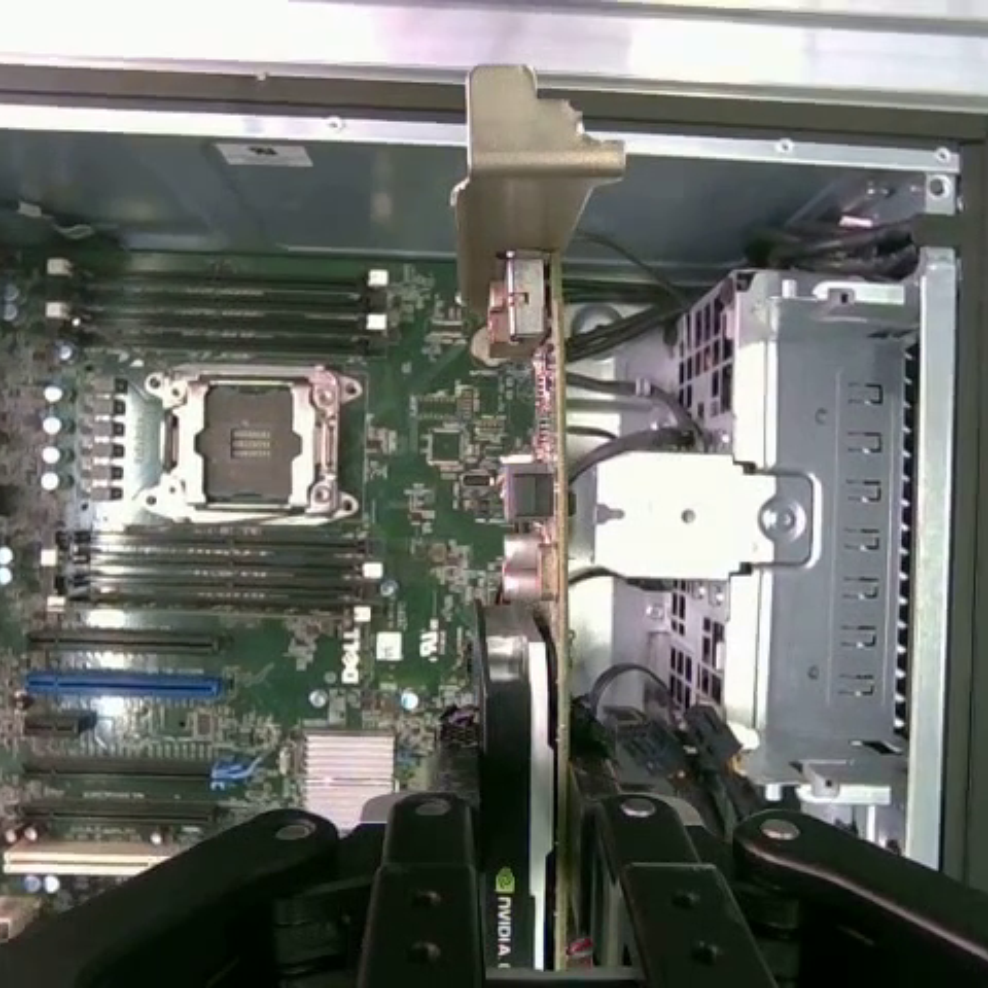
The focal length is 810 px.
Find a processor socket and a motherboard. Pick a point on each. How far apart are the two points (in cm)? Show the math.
Processor socket: at (250, 427), depth ≈ 38.5 cm
Motherboard: at (223, 530), depth ≈ 38.5 cm
Gap across the image ≈ 5.1 cm
Depth gap = 38.5 - 38.5 = 0.0 cm
Straight-line distance = √(gap across the image² + depth gap²) = √(5.1² + 0.0²) = 5.1 cm
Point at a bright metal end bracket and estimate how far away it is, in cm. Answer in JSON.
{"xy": [534, 165], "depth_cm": 12.9}
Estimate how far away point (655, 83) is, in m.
0.419
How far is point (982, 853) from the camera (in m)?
0.249
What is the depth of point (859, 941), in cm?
9.0
